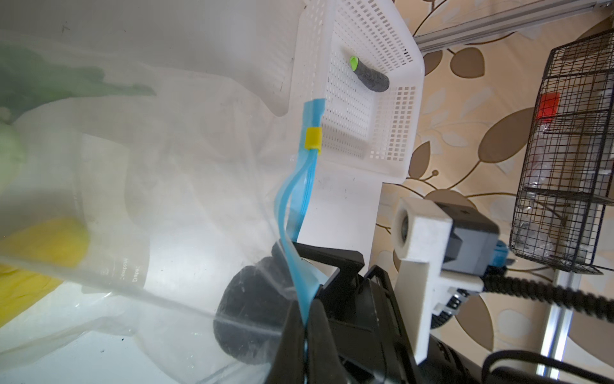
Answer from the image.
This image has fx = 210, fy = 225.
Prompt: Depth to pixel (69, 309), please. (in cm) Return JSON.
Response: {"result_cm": 20.5}

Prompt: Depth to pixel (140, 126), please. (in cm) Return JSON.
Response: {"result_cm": 22.2}

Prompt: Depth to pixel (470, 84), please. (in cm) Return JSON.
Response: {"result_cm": 58.2}

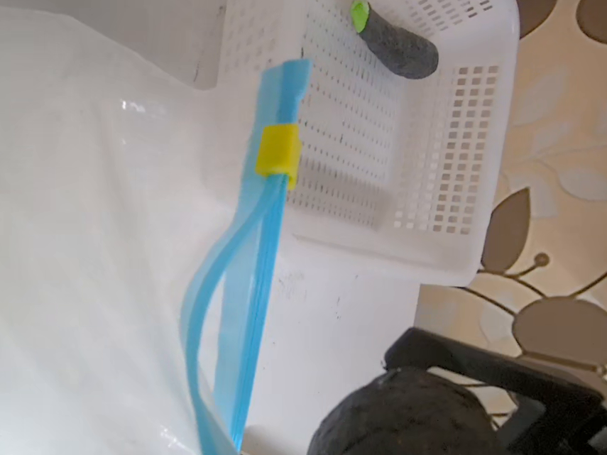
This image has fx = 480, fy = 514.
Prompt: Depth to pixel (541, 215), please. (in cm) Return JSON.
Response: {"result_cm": 68.1}

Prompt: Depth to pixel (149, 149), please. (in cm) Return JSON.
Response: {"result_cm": 31.7}

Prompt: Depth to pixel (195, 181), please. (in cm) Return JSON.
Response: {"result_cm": 35.0}

